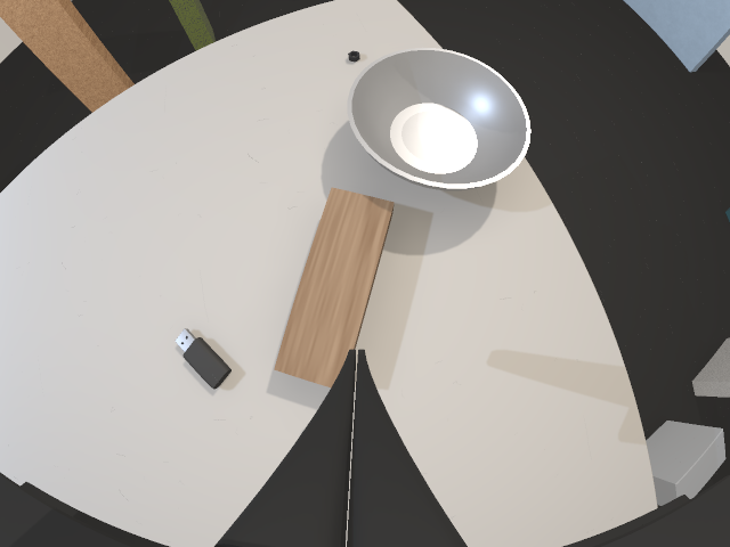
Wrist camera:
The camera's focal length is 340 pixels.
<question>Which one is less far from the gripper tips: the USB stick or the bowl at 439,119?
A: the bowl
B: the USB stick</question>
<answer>B</answer>
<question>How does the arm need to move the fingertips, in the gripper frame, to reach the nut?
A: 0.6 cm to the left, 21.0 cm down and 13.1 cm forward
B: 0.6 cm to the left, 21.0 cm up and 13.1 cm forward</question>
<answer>B</answer>
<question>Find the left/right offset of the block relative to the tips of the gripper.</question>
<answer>1.4 cm to the left</answer>
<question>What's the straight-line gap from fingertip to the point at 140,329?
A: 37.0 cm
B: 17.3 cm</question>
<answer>B</answer>
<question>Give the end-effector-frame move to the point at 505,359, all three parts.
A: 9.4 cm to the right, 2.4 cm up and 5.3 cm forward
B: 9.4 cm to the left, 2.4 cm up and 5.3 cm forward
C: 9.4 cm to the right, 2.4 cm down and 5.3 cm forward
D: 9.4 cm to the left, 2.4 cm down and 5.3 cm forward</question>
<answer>C</answer>
